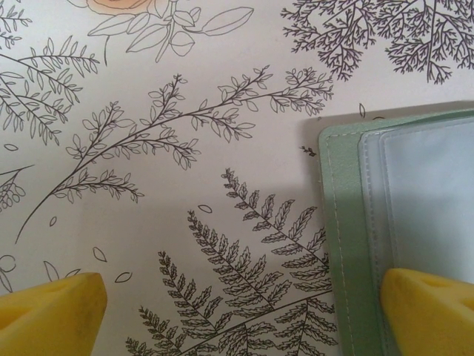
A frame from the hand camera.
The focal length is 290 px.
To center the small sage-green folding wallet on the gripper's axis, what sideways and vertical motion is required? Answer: Right: 5.1 centimetres, then up: 3.1 centimetres
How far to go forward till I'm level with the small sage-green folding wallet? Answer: 1.7 centimetres
